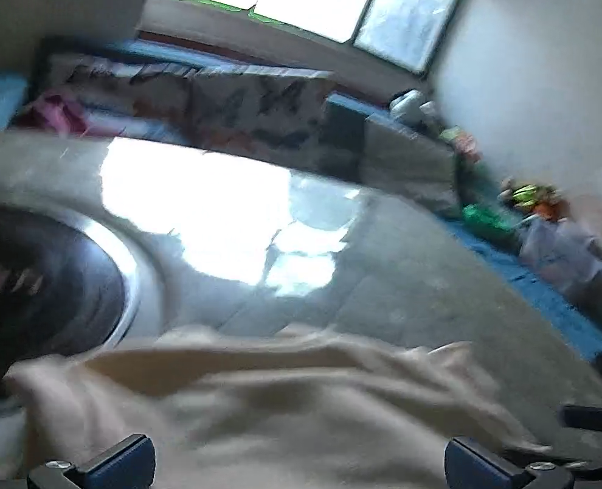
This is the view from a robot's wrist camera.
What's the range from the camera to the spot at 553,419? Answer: It's roughly 31.9 centimetres from the lens.
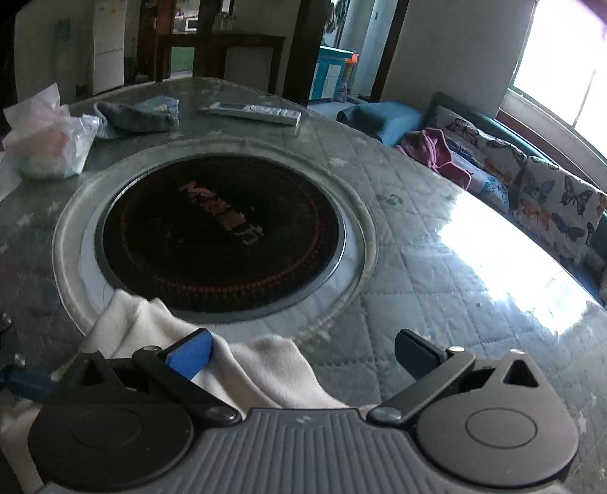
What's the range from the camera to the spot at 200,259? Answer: It's roughly 20.0 centimetres from the lens.
